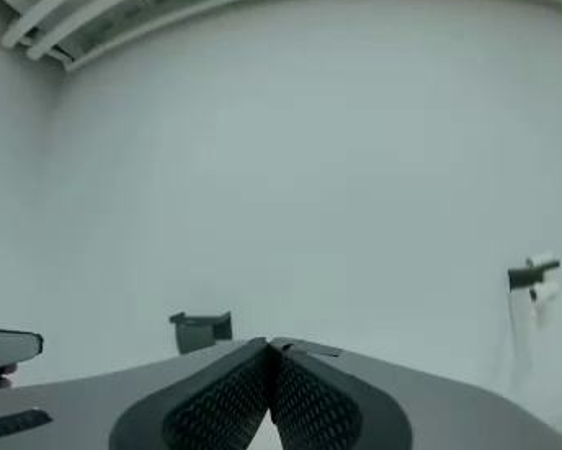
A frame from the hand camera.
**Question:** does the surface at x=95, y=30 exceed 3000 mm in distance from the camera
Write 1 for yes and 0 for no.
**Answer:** 0

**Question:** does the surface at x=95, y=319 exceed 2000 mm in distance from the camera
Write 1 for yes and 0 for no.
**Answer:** 0

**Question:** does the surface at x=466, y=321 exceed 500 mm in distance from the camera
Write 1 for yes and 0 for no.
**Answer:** 1

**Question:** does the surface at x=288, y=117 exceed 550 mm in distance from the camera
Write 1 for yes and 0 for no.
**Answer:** 1

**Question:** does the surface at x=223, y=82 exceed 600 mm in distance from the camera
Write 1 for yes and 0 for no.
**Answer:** 1

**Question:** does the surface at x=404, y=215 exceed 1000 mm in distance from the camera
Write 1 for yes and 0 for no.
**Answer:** 0

